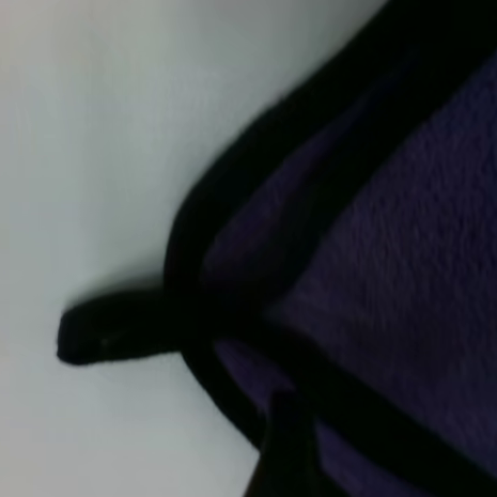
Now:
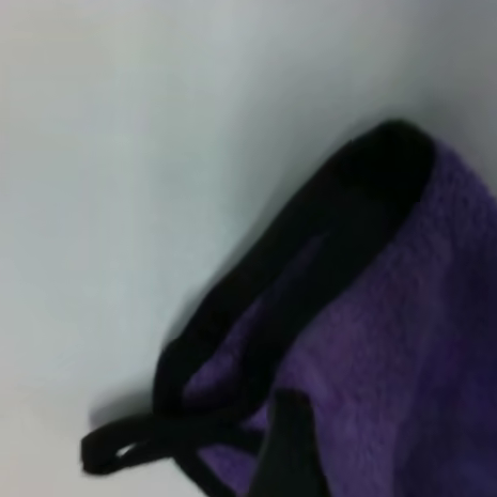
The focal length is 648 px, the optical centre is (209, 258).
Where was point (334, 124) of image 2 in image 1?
out of view
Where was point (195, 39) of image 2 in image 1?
out of view
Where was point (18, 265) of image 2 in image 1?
out of view
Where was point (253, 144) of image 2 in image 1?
out of view
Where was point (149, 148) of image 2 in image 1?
out of view
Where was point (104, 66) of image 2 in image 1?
out of view
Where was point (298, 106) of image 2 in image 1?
out of view
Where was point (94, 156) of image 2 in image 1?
out of view
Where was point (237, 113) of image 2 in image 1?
out of view
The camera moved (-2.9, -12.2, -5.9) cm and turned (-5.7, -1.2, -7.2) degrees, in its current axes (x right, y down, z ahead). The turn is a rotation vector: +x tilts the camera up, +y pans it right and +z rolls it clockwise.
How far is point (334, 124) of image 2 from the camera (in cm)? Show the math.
In image 1: out of view, so can't triangulate
Depth by eye: about 14.3 cm
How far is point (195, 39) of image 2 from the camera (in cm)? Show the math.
In image 1: out of view, so can't triangulate
Depth by eye: about 13.8 cm
